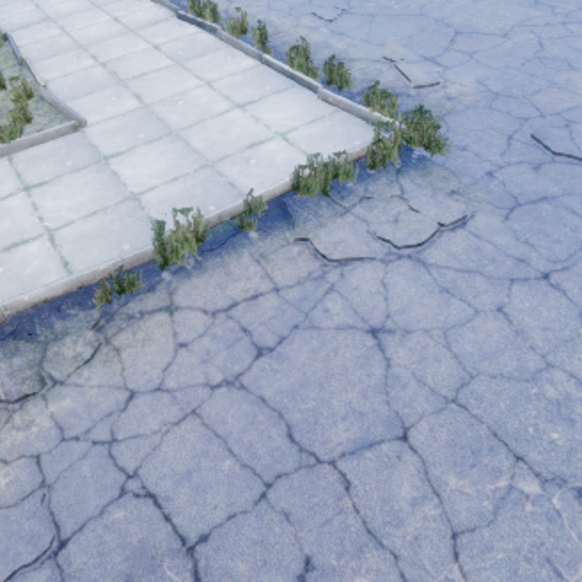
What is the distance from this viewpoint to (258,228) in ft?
18.9

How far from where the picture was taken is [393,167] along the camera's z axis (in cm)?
622

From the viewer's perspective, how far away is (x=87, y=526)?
12.6ft

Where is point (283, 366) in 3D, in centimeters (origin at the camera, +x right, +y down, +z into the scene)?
(-8, 55, 458)

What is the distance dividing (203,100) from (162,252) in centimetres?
347

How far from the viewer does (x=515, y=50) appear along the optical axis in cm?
814

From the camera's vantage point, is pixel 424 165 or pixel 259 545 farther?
pixel 424 165

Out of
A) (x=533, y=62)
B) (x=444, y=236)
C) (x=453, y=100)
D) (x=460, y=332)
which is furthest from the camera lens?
(x=533, y=62)

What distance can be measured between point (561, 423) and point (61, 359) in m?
3.79

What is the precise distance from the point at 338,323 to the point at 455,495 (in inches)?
60.8

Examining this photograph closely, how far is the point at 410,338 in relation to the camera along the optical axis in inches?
185

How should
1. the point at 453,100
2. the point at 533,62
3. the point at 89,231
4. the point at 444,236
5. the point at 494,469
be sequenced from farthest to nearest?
the point at 533,62
the point at 453,100
the point at 89,231
the point at 444,236
the point at 494,469

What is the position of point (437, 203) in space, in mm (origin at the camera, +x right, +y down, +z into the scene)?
(1468, -924, 5785)

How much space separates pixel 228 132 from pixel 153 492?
463 cm

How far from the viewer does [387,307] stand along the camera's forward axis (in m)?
4.93

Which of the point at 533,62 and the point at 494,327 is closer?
the point at 494,327

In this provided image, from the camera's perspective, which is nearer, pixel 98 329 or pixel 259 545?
pixel 259 545

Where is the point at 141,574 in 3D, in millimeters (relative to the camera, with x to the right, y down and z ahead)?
(-912, 1656, 3629)

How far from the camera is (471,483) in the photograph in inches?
154

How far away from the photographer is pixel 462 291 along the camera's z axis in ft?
16.4

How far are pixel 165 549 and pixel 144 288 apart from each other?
2.30 m

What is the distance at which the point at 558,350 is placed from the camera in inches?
179

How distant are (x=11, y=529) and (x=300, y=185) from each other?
3.88 m
